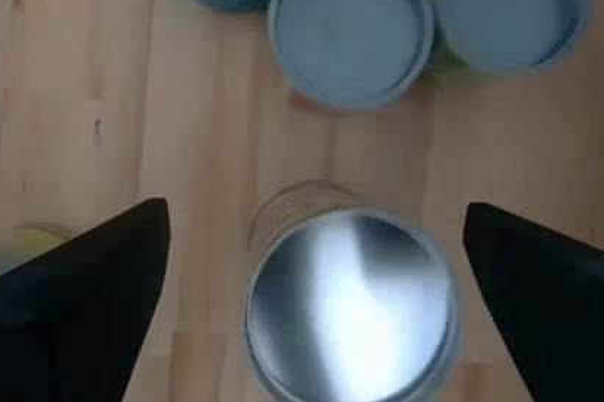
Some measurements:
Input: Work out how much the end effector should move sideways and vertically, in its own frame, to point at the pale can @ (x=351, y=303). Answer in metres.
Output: 0.009 m right and 0.034 m down.
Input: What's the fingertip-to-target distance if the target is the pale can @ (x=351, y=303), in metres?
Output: Around 0.038 m.
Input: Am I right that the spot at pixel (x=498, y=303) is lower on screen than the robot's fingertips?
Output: Yes.
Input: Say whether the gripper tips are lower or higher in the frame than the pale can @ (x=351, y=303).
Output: Higher.
